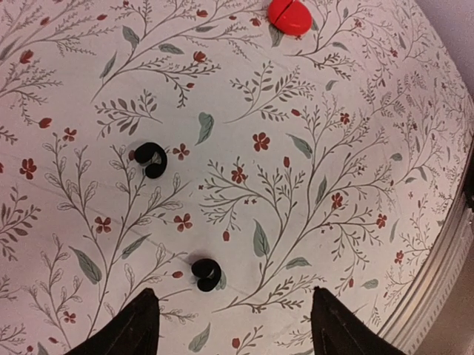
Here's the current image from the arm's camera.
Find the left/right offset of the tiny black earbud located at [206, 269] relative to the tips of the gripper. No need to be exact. 2 cm to the left
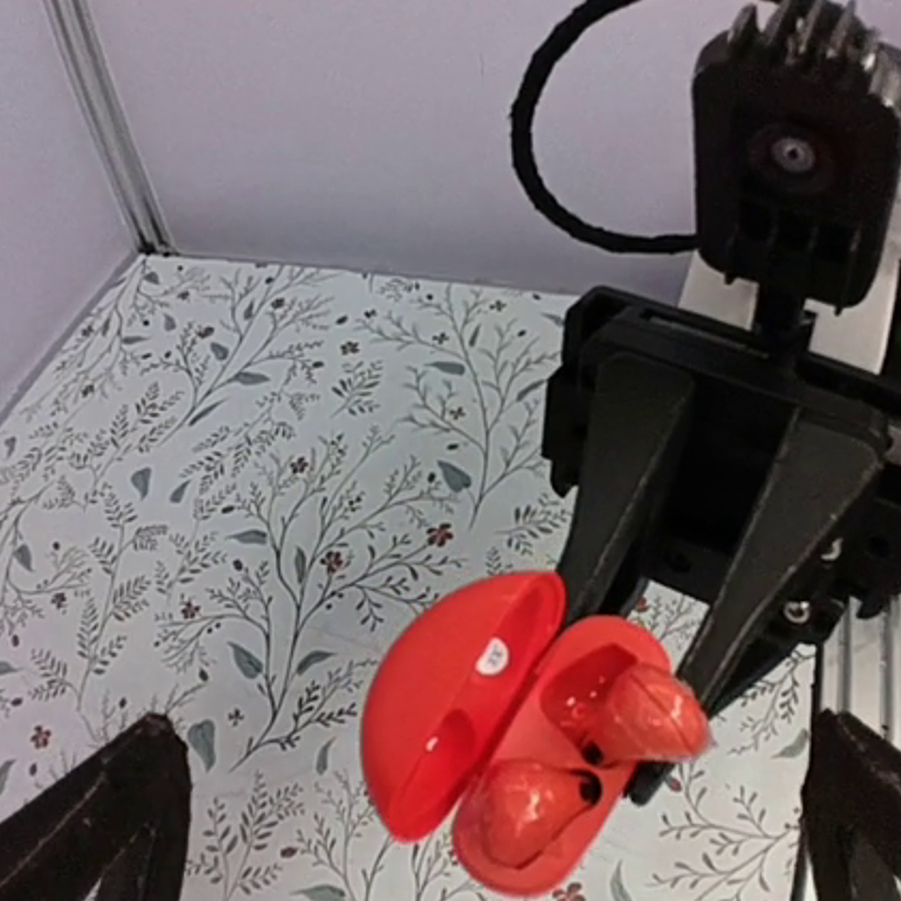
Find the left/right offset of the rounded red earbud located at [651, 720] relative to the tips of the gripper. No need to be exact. 2 cm to the right
